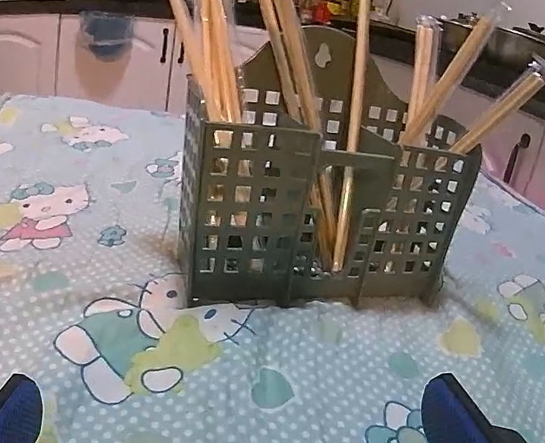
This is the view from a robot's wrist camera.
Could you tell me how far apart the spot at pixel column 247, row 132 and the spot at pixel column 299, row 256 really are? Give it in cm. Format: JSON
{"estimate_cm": 8.2}
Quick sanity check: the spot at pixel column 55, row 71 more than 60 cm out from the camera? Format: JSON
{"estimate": true}
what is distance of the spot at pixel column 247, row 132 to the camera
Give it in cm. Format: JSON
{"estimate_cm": 23.0}
